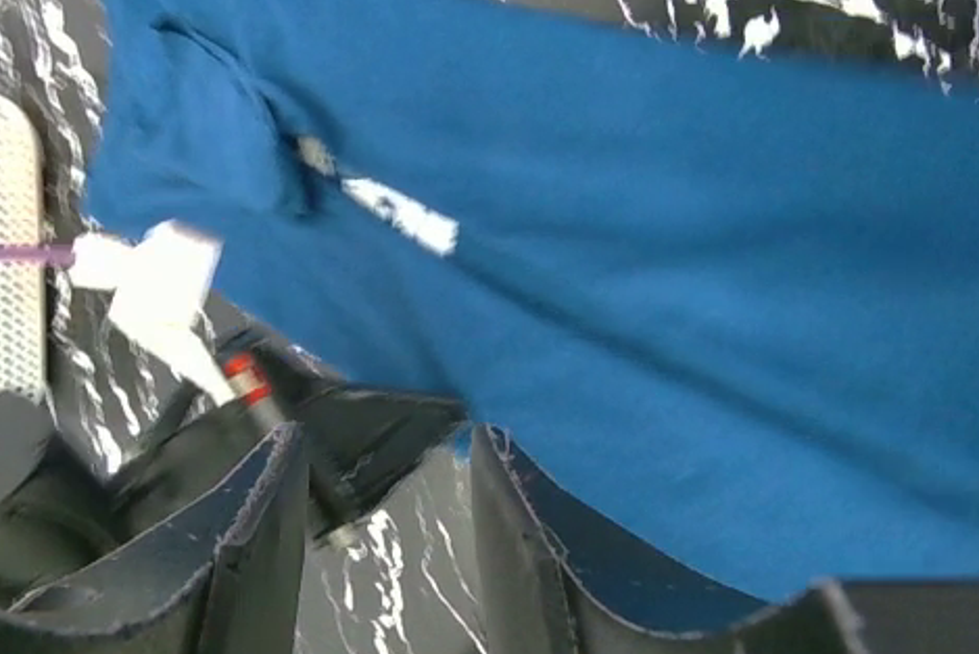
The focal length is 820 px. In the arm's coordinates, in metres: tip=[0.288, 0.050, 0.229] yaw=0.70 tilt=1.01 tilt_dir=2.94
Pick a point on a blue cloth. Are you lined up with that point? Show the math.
Blue cloth: at (748, 291)
Going straight down, the gripper lands at: (790, 323)
Gap right in the picture: about -0.016 m
Gap up in the picture: about 0.011 m
Picture right, in the arm's axes = (cos(yaw), sin(yaw)) = (cos(0.70), sin(0.70)) = (0.765, 0.644)
Picture up, in the arm's axes = (-sin(yaw), cos(yaw)) = (-0.644, 0.765)
Move = gap right * picture right + gap up * picture up = -0.016 * (0.765, 0.644) + 0.011 * (-0.644, 0.765) = (-0.019, -0.002) m
Goal = tip + move = (0.288, 0.050) + (-0.019, -0.002) = (0.269, 0.048) m
Length of the move = sqrt((-0.019)^2 + (-0.002)^2) = 0.019 m
Lined up (within 0.02 m)? 0.019 < 0.02, so yes
